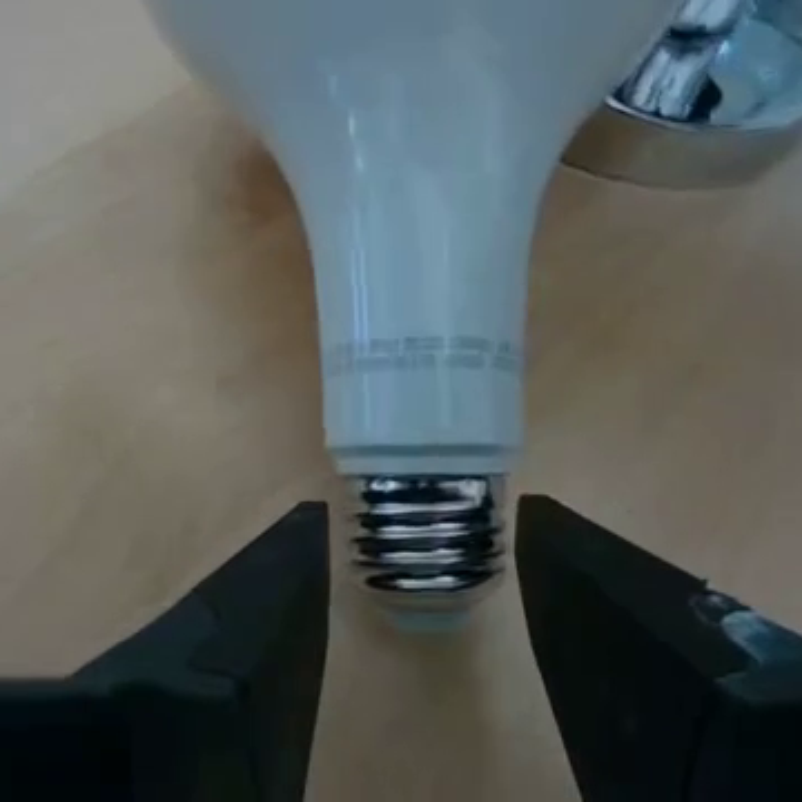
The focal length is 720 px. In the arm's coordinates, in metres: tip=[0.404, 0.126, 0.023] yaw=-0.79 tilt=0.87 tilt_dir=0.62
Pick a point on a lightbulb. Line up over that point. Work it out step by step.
Lightbulb: pixel (406, 201)
Spot straight below the gripper: (421, 533)
Gap right in the picture: about -0.008 m
Gap up in the picture: about 0.039 m
Picture right, in the arm's axes = (cos(yaw), sin(yaw)) = (cos(-0.79), sin(-0.79)) = (0.704, -0.710)
Picture up, in the arm's axes = (-sin(yaw), cos(yaw)) = (0.710, 0.704)
Move = gap right * picture right + gap up * picture up = -0.008 * (0.704, -0.710) + 0.039 * (0.710, 0.704) = (0.022, 0.033) m
New position = tip + move = (0.404, 0.126) + (0.022, 0.033) = (0.426, 0.159) m
Distance to move = sqrt(0.022^2 + 0.033^2) = 0.040 m
Lined up before moving (within 0.02 m)? 0.040 >= 0.02, so no
